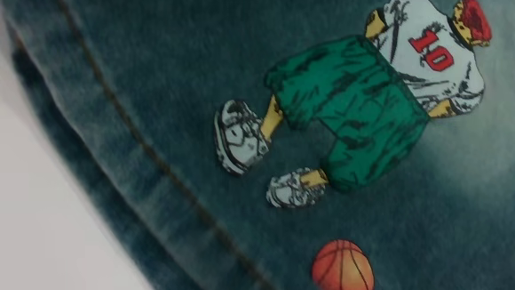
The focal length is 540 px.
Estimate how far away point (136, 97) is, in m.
0.178
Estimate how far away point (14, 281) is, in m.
0.157
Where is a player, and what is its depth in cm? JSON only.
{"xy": [376, 87], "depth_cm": 22.8}
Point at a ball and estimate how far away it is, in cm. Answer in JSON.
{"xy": [342, 271], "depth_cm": 20.6}
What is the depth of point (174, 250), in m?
0.177
